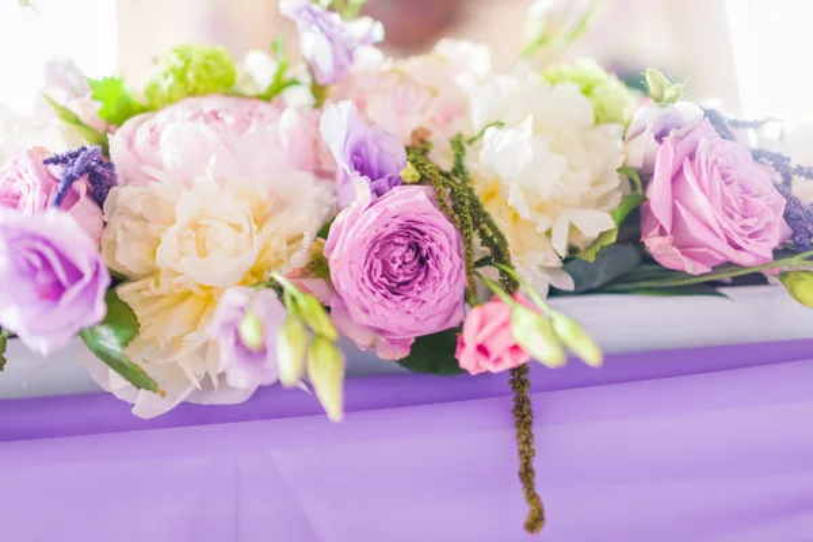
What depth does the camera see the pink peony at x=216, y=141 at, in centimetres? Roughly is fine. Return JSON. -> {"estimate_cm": 45}
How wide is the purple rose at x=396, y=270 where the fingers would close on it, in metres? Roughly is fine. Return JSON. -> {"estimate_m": 0.06}
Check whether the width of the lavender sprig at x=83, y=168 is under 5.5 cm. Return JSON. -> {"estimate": true}
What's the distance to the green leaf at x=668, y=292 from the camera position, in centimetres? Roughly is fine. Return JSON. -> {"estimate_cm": 48}
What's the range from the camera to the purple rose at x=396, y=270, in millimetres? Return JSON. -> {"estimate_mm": 424}
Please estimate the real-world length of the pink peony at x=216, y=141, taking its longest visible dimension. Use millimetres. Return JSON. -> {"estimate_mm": 102}
